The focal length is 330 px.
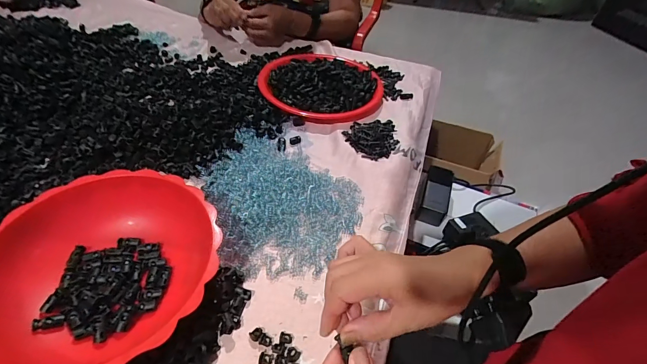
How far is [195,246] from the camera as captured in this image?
414mm

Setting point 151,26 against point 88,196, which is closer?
point 88,196

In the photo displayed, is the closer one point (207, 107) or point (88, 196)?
point (88, 196)

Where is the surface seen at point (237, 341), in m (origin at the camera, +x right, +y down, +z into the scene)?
(-0.094, 0.175, 0.357)

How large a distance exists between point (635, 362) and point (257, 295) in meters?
0.335

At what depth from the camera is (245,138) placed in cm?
57.5

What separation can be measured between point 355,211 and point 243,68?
0.449 meters

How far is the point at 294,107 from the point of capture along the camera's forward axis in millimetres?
651

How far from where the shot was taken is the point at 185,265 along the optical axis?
0.403 m

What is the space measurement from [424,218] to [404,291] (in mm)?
451

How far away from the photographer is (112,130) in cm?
52.7

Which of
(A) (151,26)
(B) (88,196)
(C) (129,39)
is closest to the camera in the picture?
(B) (88,196)

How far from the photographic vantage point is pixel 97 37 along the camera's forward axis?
2.558 ft

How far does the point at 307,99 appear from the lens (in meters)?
0.663

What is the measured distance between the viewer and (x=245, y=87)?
0.676m

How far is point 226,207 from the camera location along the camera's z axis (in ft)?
1.539

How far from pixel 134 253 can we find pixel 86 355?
0.120m

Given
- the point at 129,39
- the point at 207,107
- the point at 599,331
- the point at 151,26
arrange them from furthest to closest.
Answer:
the point at 151,26, the point at 129,39, the point at 207,107, the point at 599,331

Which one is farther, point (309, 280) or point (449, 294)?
point (309, 280)

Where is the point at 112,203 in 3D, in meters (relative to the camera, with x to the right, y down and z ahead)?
(-0.270, 0.027, 0.414)

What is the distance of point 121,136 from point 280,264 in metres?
0.339

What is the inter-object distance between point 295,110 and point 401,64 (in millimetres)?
384

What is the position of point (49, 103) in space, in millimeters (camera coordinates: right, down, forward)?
(-497, -142, 585)
